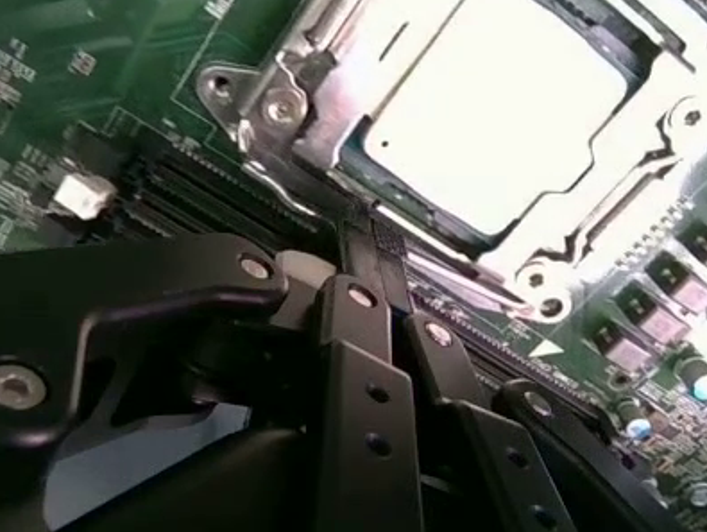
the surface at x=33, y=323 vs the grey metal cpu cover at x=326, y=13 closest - The surface at x=33, y=323
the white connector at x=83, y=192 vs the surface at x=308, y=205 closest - The white connector at x=83, y=192
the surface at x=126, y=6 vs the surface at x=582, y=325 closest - The surface at x=126, y=6
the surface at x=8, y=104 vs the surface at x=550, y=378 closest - The surface at x=8, y=104
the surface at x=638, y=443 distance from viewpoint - 20.0 cm
